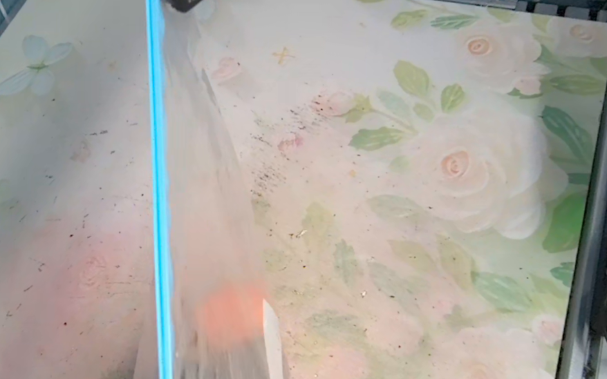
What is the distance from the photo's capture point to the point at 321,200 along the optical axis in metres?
0.49

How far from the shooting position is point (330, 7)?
0.65m

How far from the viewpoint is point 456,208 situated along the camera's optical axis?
0.50 m

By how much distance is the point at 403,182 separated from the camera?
0.51 m

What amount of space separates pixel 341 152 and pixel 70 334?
1.067ft

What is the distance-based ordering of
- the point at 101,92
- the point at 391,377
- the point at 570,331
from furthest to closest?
the point at 101,92 > the point at 570,331 > the point at 391,377

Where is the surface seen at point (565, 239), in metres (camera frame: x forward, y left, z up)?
(0.485, -0.217, -0.048)

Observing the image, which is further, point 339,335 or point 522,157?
point 522,157

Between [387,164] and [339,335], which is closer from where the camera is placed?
[339,335]

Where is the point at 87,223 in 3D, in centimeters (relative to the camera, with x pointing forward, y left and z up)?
(45.8, 22.7, -3.0)

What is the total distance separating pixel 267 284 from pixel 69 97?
0.34m

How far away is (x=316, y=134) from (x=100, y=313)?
28.8cm

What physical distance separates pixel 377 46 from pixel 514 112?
155 millimetres

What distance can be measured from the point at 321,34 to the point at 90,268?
37.5 centimetres

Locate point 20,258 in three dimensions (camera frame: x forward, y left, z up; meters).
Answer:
(0.429, 0.293, -0.062)

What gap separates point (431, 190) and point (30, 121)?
0.46 meters

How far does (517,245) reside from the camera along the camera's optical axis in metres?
0.48

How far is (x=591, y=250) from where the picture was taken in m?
0.48

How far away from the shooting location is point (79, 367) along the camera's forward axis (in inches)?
14.67

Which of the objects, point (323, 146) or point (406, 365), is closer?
point (406, 365)

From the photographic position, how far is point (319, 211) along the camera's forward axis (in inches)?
19.07

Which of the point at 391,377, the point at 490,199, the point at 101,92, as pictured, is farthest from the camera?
the point at 101,92

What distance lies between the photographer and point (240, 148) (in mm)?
522
